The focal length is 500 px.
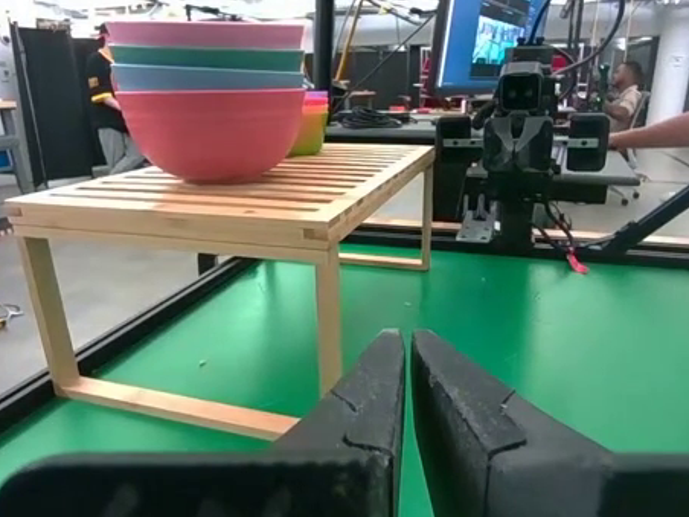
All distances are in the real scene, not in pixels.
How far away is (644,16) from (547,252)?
4144 millimetres

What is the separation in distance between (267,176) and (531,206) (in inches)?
17.34

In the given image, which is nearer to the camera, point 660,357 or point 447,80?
point 660,357

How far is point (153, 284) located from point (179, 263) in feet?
1.222

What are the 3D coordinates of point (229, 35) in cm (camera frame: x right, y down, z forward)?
(-7.6, -14.8, 33.1)

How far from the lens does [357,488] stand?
0.116ft

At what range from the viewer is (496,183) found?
0.698m

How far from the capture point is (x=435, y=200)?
1.168m

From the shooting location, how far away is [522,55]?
0.604m

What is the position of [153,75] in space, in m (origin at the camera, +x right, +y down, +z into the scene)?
(-0.128, -0.123, 0.335)

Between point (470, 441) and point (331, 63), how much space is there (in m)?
1.293

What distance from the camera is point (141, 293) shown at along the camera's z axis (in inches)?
109.87

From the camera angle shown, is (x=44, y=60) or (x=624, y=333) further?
(x=44, y=60)

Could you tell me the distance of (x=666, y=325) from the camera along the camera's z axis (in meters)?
0.509

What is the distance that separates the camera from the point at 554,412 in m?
0.382

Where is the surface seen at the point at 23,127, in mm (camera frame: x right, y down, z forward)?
(-3022, -1237, 4734)

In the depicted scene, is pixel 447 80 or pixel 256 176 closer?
pixel 256 176

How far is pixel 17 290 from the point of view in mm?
2839

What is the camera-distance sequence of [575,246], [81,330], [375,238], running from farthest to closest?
[81,330] → [375,238] → [575,246]

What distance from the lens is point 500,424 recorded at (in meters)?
0.064

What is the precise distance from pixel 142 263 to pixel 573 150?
3.150 m

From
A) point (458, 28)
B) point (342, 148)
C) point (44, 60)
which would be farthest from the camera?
point (44, 60)

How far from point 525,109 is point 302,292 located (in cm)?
34.1
